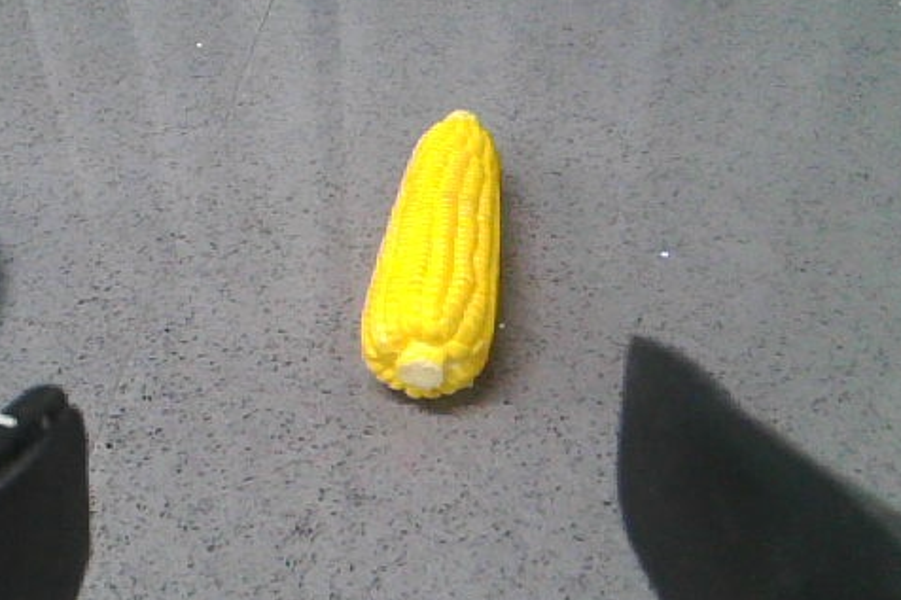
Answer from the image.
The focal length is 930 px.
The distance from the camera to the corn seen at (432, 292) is 13.7 in.
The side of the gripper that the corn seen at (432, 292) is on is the right.
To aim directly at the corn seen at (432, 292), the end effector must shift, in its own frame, down.
